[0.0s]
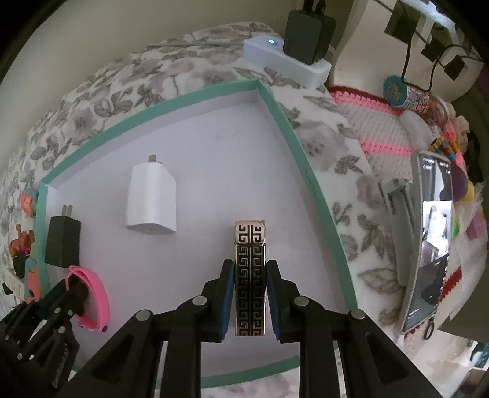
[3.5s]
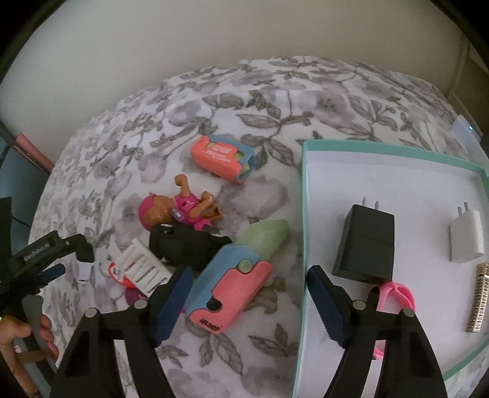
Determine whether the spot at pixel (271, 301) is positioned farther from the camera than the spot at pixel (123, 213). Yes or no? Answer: no
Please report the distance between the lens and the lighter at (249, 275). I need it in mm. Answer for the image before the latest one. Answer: 116 millimetres
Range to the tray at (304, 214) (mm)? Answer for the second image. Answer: 126 millimetres
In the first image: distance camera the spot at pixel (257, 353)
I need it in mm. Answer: 118 millimetres
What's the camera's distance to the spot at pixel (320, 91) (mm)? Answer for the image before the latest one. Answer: 181 millimetres
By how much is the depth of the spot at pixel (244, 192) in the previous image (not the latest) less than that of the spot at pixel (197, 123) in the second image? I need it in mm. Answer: 89 millimetres
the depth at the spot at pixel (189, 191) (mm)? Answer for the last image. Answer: 165 millimetres
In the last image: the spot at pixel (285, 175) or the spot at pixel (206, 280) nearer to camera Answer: the spot at pixel (206, 280)
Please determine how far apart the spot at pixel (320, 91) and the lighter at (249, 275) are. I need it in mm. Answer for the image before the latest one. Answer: 218 millimetres
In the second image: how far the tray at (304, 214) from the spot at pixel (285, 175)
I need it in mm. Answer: 62 millimetres
